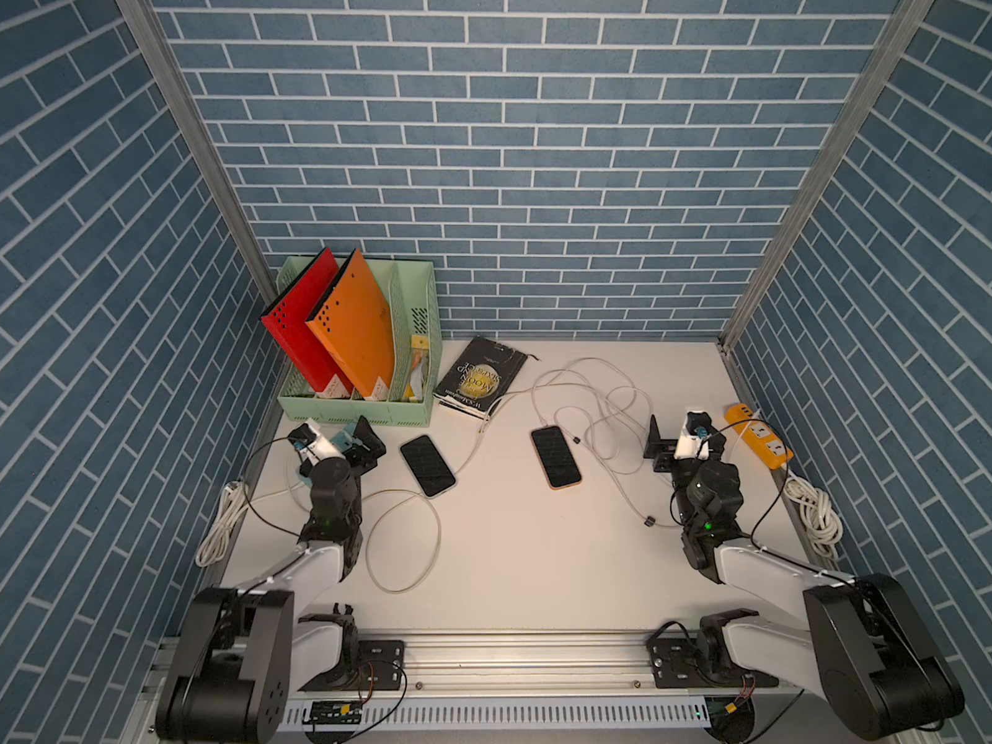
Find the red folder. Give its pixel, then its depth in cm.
(284, 320), 87.6 cm
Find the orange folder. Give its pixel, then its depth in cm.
(358, 320), 100.5 cm
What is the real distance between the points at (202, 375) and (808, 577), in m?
1.013
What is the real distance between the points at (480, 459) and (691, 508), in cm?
45.4
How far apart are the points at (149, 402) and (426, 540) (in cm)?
53.2
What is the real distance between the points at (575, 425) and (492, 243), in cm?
46.3
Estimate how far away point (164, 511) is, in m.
0.778
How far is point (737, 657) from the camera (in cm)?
62.7
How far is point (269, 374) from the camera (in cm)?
116.1
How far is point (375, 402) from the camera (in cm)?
100.6
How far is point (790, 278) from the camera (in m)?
1.029
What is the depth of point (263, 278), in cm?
107.9
